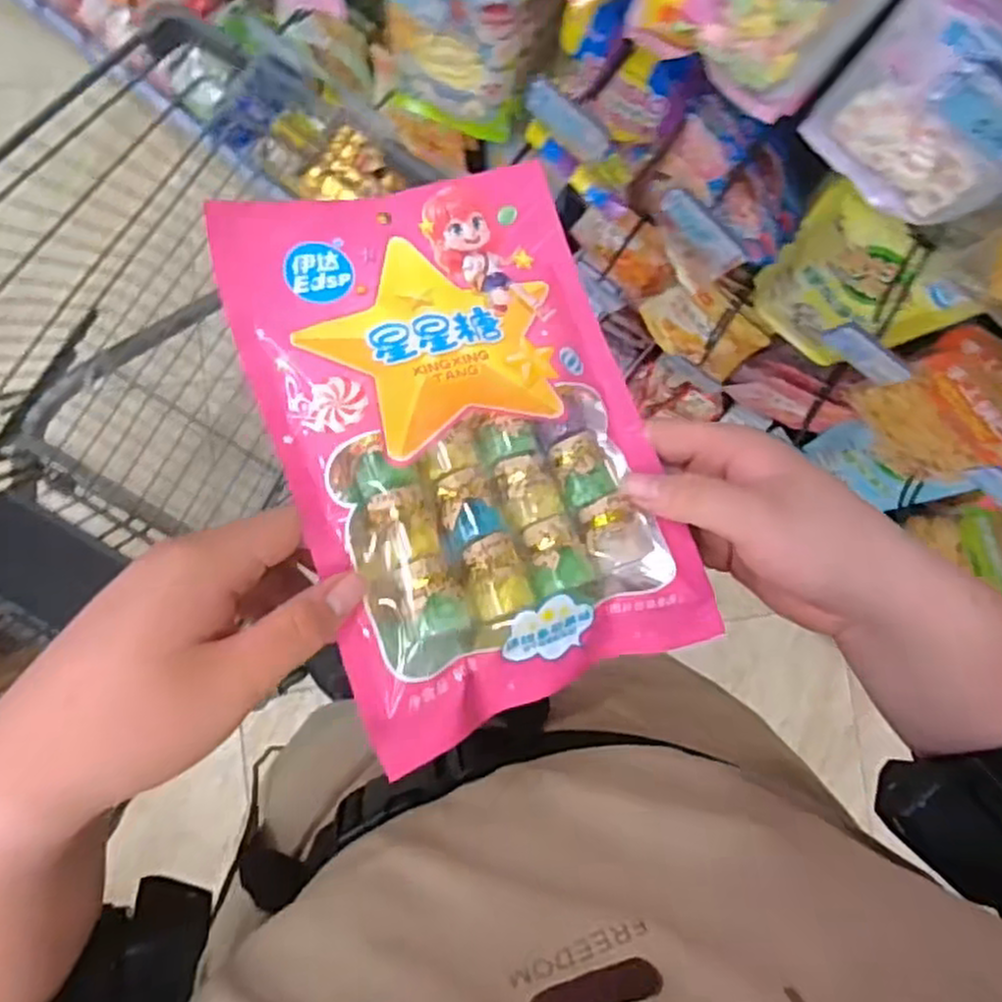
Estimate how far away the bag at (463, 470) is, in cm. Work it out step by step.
Edges: (214, 200), (410, 773)
True span ≈ 28.0 cm
Span in pixels = √((410 − 214)² + (773 − 200)²) = 606 px
Focal length ≈ 750 px
Depth = focal length × true span ÷ span in pixels = 750 × 28.0 ÷ 606 = 34.7 cm
